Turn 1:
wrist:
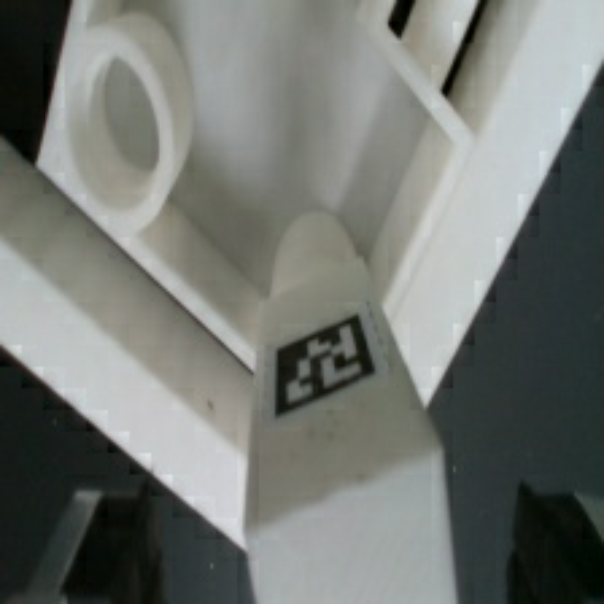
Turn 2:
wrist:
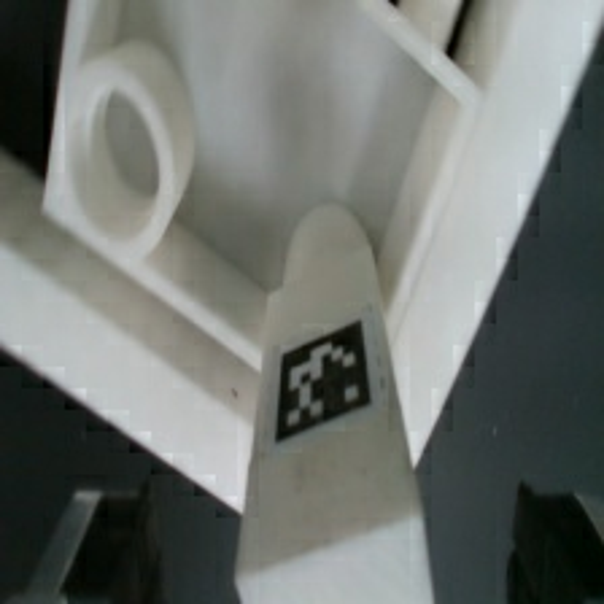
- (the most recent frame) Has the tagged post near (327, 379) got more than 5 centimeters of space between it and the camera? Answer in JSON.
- {"answer": true}
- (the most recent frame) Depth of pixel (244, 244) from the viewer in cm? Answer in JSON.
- {"answer_cm": 15.4}
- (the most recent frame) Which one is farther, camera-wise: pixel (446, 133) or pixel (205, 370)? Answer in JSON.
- {"answer": "pixel (205, 370)"}
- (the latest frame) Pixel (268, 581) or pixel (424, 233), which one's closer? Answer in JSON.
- {"answer": "pixel (268, 581)"}
